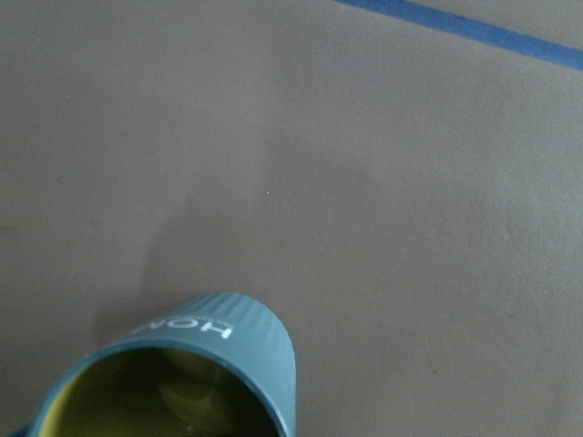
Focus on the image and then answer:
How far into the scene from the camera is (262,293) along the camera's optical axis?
0.22m

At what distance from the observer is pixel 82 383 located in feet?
0.51

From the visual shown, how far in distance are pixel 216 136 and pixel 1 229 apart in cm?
12.6

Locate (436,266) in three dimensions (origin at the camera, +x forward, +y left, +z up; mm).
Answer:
(221, -76, -26)

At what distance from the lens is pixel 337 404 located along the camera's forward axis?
0.729ft

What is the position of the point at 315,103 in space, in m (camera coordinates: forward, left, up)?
(0.223, -0.012, 0.060)

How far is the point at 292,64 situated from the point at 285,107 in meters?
0.02

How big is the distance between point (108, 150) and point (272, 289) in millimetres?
114

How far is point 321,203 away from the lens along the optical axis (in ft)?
0.73

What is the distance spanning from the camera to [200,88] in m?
0.22

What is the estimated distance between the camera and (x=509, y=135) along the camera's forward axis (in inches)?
8.70

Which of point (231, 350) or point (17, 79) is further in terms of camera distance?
point (17, 79)

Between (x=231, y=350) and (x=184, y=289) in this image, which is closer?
(x=231, y=350)

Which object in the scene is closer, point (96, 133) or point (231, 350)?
point (231, 350)

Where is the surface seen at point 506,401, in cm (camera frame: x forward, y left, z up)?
(22.1, -11.2, -9.7)

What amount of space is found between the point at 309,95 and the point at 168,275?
12.1 cm

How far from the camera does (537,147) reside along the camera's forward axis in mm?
221

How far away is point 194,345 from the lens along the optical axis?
130 mm

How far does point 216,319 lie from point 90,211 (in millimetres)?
108

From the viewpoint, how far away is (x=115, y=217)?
0.22 m

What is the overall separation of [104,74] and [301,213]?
129mm
